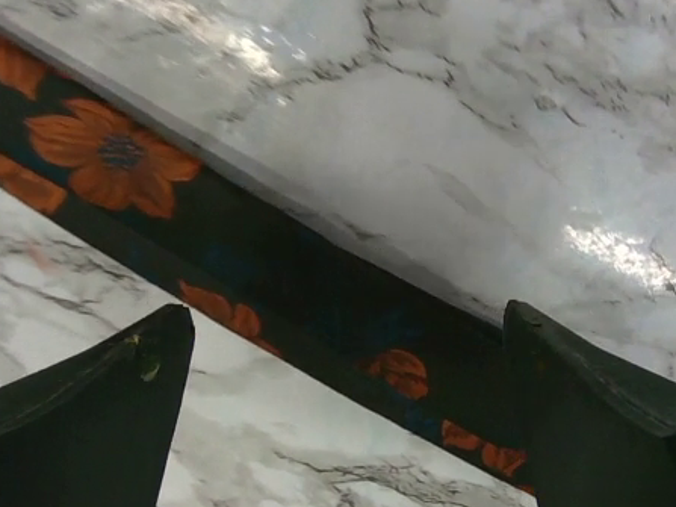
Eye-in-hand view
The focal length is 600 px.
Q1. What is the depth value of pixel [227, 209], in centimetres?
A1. 16.1

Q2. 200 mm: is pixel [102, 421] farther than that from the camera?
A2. Nope

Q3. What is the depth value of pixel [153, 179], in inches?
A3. 6.3

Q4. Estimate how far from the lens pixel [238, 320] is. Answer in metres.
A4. 0.185

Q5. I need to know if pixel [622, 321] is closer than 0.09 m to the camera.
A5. Nope

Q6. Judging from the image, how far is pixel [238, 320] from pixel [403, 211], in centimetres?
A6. 6.2

